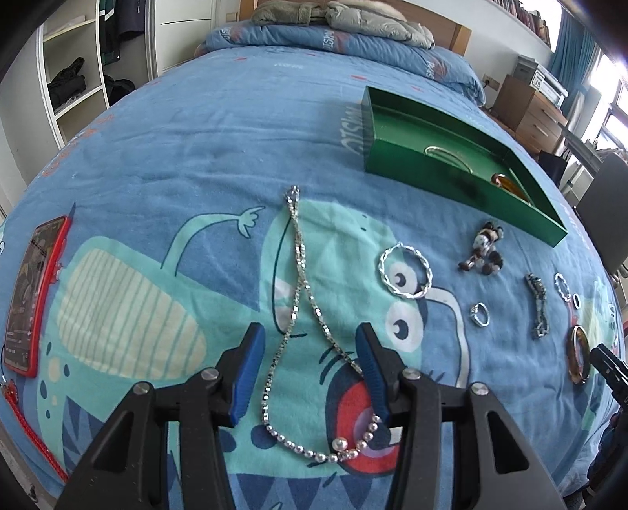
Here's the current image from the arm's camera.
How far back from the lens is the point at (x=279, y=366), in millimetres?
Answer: Approximately 117 millimetres.
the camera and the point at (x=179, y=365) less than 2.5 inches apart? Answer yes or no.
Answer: No
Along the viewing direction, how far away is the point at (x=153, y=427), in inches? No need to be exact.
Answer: Depth: 2 inches.
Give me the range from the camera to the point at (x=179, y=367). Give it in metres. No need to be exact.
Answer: I'd estimate 0.11 metres.
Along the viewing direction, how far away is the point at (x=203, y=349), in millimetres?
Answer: It's about 115 millimetres away.
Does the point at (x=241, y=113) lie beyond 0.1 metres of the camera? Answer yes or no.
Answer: Yes
